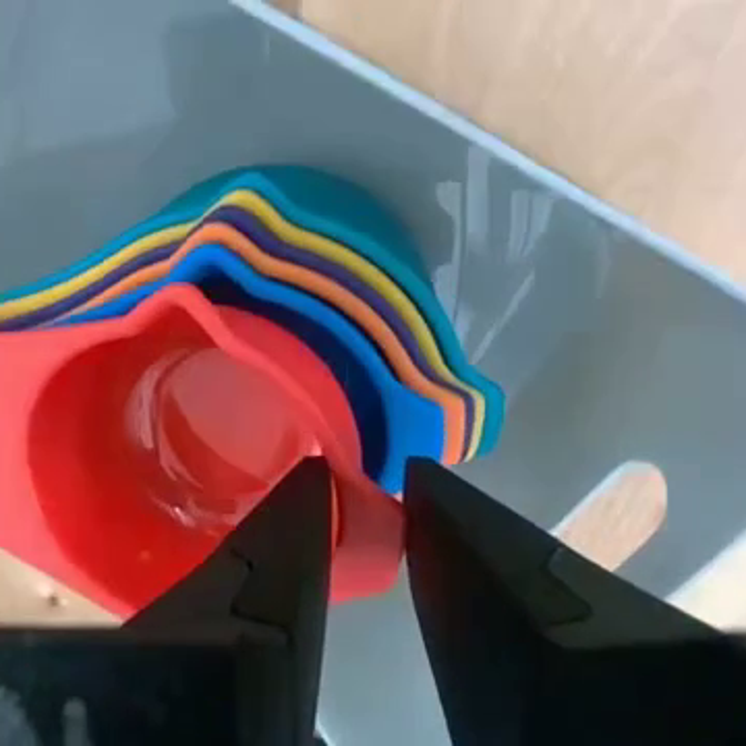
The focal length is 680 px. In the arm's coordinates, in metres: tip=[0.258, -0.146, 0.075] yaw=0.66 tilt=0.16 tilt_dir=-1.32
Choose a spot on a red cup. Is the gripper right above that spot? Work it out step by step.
Red cup: pixel (117, 456)
Where the gripper would land: (370, 487)
Error right in the picture ~ -0.049 m
Error up in the picture ~ -0.010 m, ignoring height (the point only appears above the landing spot because of the viewpoint)
Picture right, in the arm's axes = (cos(yaw), sin(yaw)) = (cos(0.66), sin(0.66)) = (0.790, 0.613)
Picture up, in the arm's axes = (-sin(yaw), cos(yaw)) = (-0.613, 0.790)
Move = error right * picture right + error up * picture up = -0.049 * (0.790, 0.613) + (-0.010) * (-0.613, 0.790) = (-0.033, -0.038) m
New position = tip + move = (0.258, -0.146) + (-0.033, -0.038) = (0.225, -0.184) m
Length of the move = sqrt((-0.033)**2 + (-0.038)**2) = 0.050 m
Lined up (within 0.02 m)? 0.050 >= 0.02, so no
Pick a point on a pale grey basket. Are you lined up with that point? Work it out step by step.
Pale grey basket: pixel (635, 355)
Where the gripper would land: (370, 487)
Error right in the picture ~ 0.069 m
Error up in the picture ~ -0.009 m, ignoring height (the point only appears above the landing spot because of the viewpoint)
Picture right, in the arm's axes = (cos(yaw), sin(yaw)) = (cos(0.66), sin(0.66)) = (0.790, 0.613)
Picture up, in the arm's axes = (-sin(yaw), cos(yaw)) = (-0.613, 0.790)
Move = error right * picture right + error up * picture up = 0.069 * (0.790, 0.613) + (-0.009) * (-0.613, 0.790) = (0.060, 0.035) m
New position = tip + move = (0.258, -0.146) + (0.060, 0.035) = (0.318, -0.111) m
Length of the move = sqrt(0.060**2 + 0.035**2) = 0.069 m
Lined up (within 0.02 m)? 0.069 >= 0.02, so no
